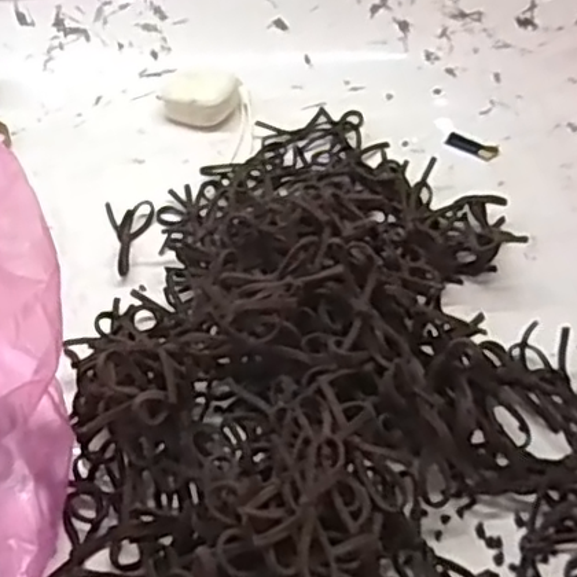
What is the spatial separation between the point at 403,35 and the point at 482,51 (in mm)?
74

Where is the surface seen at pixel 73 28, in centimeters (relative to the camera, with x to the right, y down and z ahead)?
(-19.3, -23.4, 65.8)

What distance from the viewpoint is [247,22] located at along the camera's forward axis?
67.9 cm

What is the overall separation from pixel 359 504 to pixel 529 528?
0.097 meters

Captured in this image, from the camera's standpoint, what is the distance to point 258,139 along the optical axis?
2.012ft

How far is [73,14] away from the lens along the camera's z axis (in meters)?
0.657

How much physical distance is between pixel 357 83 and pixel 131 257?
0.917ft

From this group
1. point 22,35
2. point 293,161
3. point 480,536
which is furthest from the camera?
point 22,35

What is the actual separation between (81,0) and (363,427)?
0.463 m

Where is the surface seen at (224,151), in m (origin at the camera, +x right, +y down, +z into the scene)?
(-0.051, -0.109, 0.603)

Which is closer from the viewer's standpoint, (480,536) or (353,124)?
(480,536)

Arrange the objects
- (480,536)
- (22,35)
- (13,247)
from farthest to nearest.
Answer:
(22,35), (480,536), (13,247)

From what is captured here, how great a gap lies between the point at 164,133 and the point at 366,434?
1.046 feet

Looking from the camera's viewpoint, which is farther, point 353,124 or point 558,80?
point 558,80

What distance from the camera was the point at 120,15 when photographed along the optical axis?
66.2 cm

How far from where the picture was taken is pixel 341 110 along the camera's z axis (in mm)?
649

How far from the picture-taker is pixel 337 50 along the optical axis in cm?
69.0

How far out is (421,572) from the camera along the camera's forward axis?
399mm

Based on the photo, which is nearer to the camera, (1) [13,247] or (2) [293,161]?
(1) [13,247]

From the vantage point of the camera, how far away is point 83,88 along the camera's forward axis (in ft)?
2.131

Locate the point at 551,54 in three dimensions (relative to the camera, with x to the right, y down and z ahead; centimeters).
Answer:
(23.9, -21.5, 71.0)

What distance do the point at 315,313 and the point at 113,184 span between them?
0.213 metres

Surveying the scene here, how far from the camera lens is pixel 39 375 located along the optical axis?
366 millimetres
